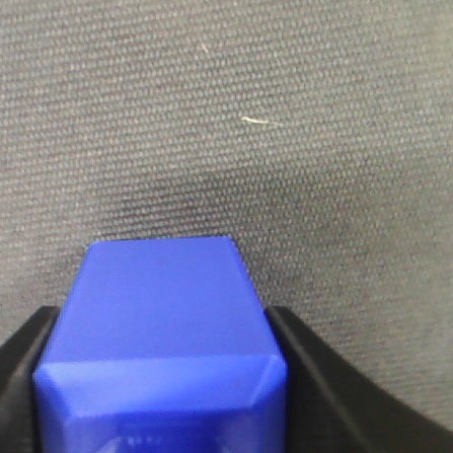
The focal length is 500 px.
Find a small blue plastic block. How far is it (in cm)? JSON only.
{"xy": [161, 372], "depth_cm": 8.2}
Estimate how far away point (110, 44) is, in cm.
15.2
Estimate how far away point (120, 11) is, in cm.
15.1
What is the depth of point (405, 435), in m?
0.068
